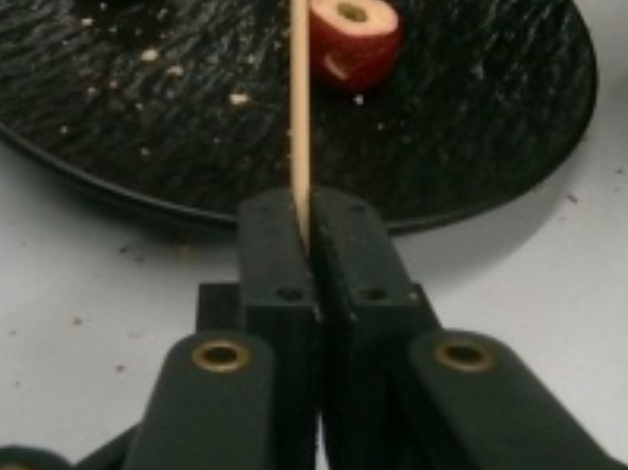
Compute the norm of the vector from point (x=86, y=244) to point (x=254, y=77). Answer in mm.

72

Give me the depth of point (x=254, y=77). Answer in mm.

198

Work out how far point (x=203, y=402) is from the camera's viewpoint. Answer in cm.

6.4

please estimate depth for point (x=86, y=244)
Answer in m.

0.160

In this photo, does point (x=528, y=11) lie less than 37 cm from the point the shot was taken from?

Yes.

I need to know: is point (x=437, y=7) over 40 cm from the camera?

No.

